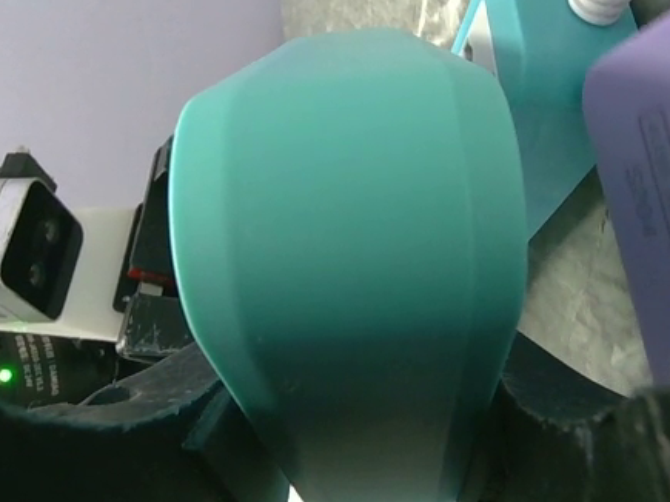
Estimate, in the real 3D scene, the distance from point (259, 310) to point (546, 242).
Somewhere around 170 mm.
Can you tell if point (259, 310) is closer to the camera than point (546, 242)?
yes
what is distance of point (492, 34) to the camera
The depth is 141 mm.
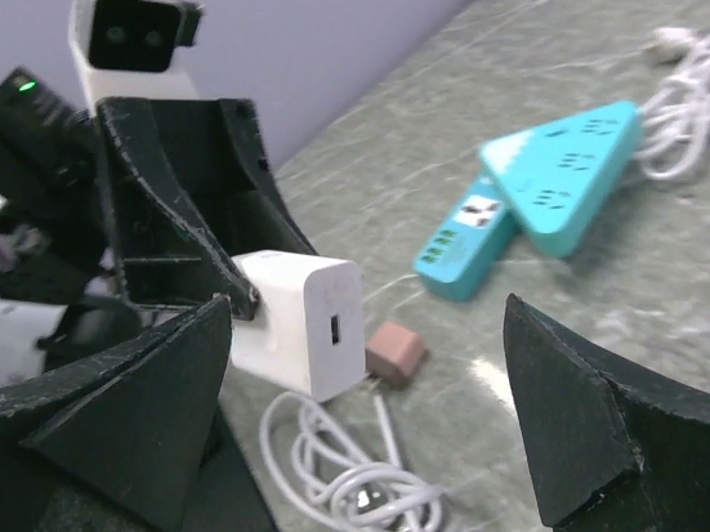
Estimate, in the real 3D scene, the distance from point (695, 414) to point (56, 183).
Somewhere around 326 mm.
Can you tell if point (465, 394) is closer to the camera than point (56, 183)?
no
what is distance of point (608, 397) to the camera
The depth is 78 mm.
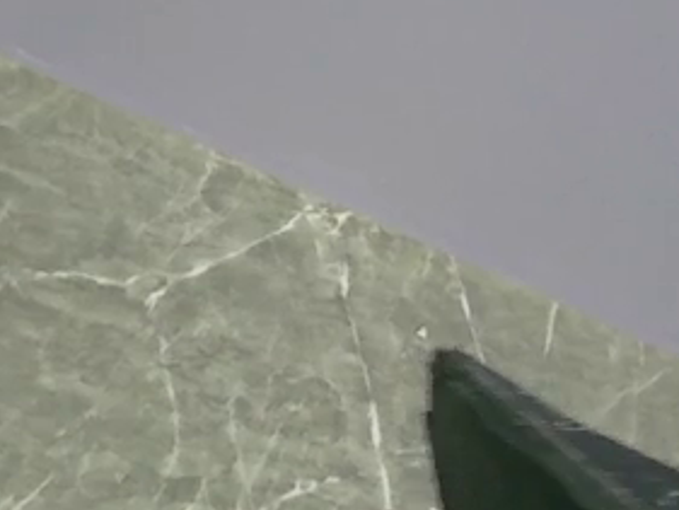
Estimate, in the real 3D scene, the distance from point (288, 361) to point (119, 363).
Somewhere around 106 mm.
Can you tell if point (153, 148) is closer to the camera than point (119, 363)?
no
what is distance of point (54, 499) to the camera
The depth is 404 mm.
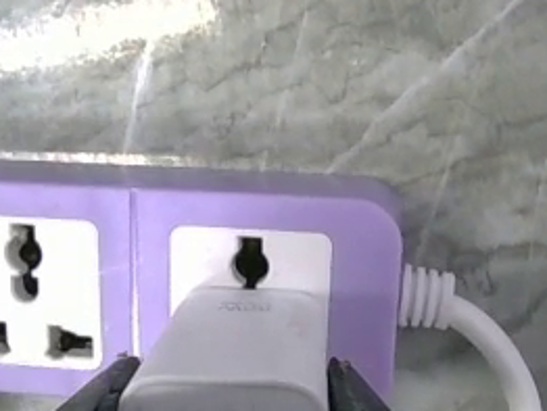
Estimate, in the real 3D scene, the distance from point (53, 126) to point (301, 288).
Somewhere around 79 mm.
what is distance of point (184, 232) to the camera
The depth is 170 mm.
